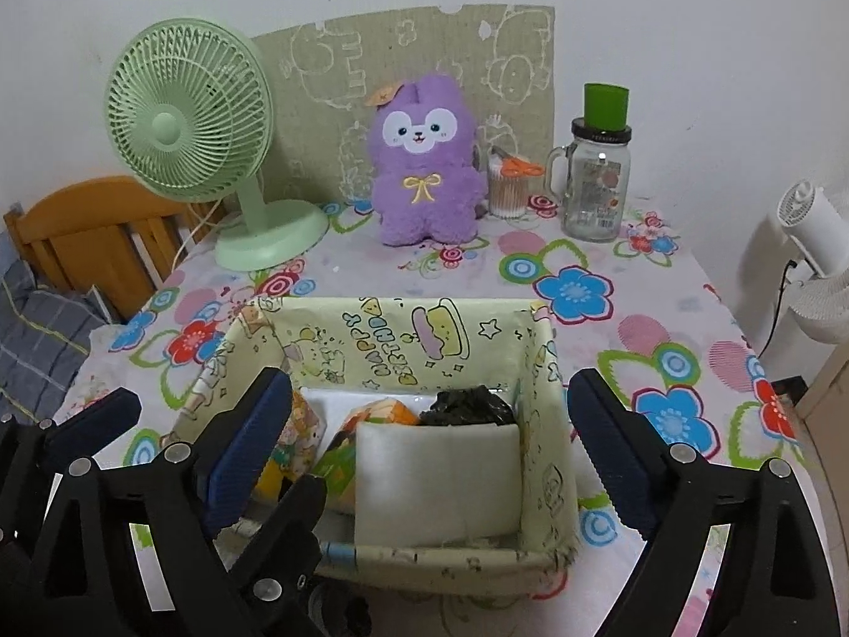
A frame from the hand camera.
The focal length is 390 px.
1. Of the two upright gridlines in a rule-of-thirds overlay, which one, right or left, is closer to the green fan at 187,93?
Left
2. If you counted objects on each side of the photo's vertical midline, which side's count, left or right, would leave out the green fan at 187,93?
Right
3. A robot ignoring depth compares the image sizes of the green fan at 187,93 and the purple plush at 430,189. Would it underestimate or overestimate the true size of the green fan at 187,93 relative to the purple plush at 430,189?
Overestimate
